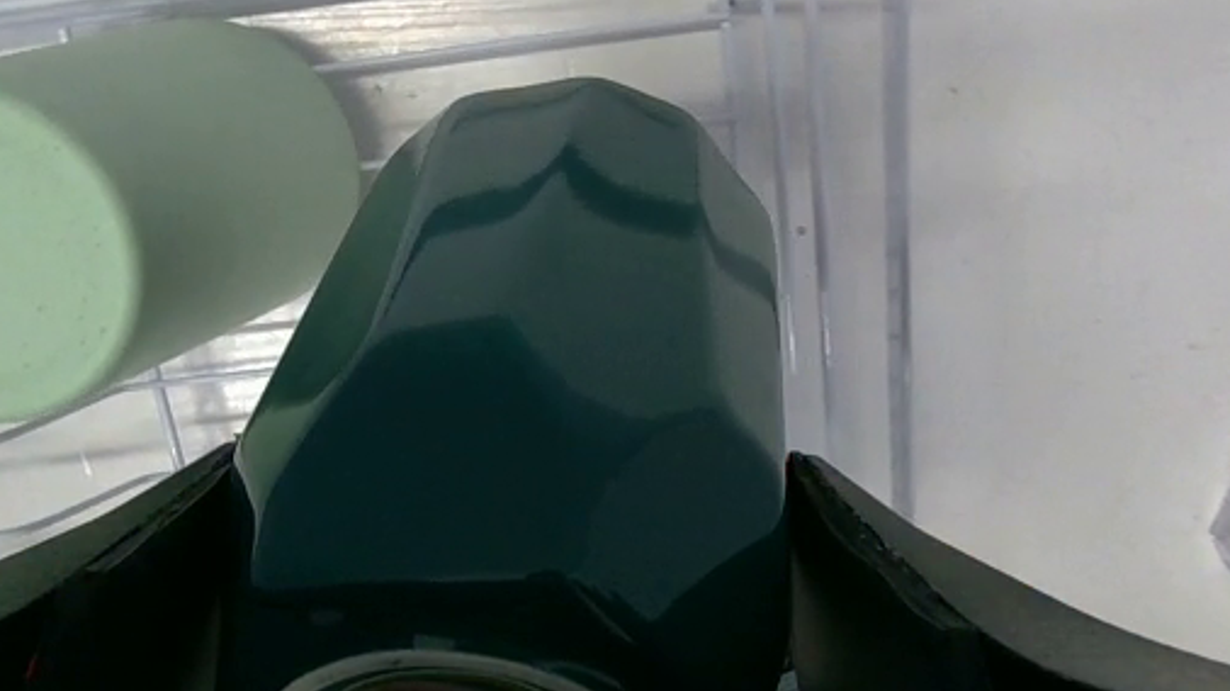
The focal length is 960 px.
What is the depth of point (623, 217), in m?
0.13
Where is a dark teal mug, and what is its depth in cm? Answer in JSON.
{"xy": [509, 616], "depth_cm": 8.9}
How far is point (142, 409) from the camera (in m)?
0.33
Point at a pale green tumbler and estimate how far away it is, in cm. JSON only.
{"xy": [27, 227], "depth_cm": 15.8}
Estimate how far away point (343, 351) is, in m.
0.11
